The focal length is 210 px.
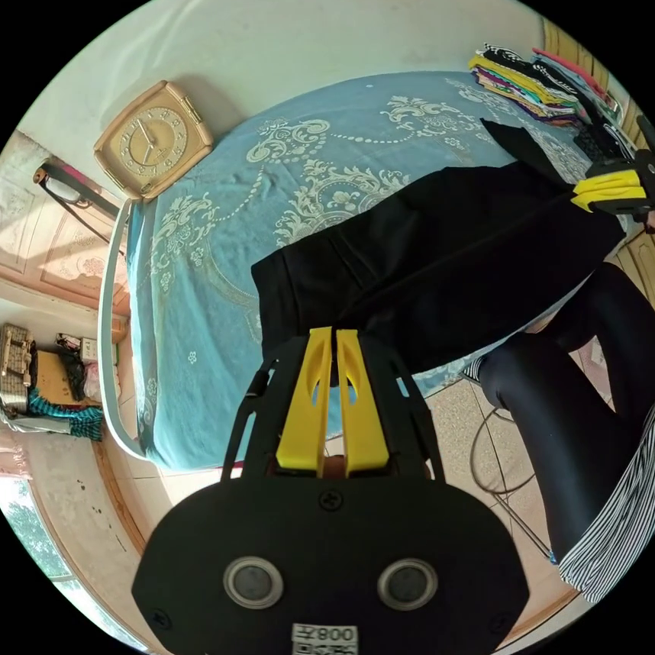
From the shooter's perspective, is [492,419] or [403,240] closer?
[403,240]

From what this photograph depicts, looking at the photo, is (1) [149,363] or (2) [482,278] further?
(1) [149,363]

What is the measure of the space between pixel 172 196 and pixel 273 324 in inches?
28.53

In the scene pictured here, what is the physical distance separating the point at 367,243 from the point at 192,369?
1.354 feet

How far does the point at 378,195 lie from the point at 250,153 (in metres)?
0.46

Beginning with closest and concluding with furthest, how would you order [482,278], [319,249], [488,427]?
1. [482,278]
2. [319,249]
3. [488,427]

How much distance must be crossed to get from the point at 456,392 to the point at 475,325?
0.70 m

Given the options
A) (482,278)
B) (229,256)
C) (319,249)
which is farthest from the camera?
(229,256)

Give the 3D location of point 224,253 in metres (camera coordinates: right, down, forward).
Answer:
(-0.230, -0.169, 0.436)

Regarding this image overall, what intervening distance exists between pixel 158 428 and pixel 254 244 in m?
0.49

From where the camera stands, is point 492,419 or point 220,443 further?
point 492,419

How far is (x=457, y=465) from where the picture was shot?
742mm

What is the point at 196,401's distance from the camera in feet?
1.22

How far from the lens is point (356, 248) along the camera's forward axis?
329 mm

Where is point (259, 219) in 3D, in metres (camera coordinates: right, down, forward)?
(-0.152, -0.241, 0.432)

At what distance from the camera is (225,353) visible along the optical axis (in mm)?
373

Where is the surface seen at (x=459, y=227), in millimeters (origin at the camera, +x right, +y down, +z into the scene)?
(219, -168, 297)

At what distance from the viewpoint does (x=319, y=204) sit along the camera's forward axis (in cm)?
40.1

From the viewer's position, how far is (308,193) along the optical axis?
1.365 feet

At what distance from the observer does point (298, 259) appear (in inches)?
13.39

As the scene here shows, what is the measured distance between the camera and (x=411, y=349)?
0.916 feet

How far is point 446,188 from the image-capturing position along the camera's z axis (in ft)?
1.06

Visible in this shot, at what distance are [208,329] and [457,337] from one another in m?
0.44
